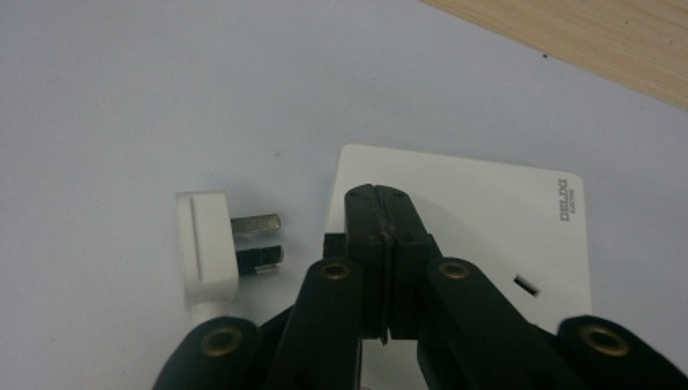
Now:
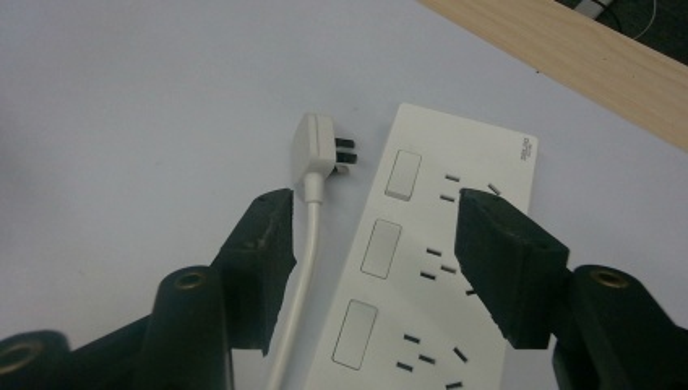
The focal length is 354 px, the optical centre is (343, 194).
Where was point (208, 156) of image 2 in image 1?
[42, 274]
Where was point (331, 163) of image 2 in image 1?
[230, 283]
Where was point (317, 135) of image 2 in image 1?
[195, 240]
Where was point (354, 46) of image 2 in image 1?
[266, 52]
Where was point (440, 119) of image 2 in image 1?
[414, 165]
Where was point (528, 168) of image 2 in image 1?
[577, 235]
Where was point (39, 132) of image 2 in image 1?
out of view
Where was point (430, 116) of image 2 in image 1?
[396, 161]
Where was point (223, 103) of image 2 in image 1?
[65, 174]
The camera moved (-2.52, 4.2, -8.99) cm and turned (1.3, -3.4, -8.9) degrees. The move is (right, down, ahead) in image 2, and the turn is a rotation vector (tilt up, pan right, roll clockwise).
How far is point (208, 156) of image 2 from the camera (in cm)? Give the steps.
Match in image 1: (42, 274)
Lens distortion: small
Without the rotation = (42, 274) rotated by (-1.3, 3.4, 8.9) degrees = (67, 234)
Parallax in x = 67 - 208 = -141 px
Pixels from centre = 67 - 343 = -276 px
Depth = (focal length · move right - pixels from centre · move ahead) / parallax = (354 · (-2.52) - (-276) · (-8.99)) / (-141) = (-892.08 - 2481.24) / (-141) = -3373.32 / (-141) = 23.9 cm
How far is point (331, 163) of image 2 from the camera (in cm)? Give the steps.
Match in image 1: (230, 283)
Lens distortion: small
Without the rotation = (230, 283) rotated by (-1.3, 3.4, 8.9) degrees = (239, 273)
Parallax in y = 273 - 163 = 110 px
Pixels from centre = 273 - 194 = 79 px
Depth = (focal length · move down - pixels from centre · move ahead) / parallax = (354 · 4.2 - 79 · (-8.99)) / 110 = (1486.8 - (-710.21)) / 110 = 2197.01 / 110 = 20.0 cm
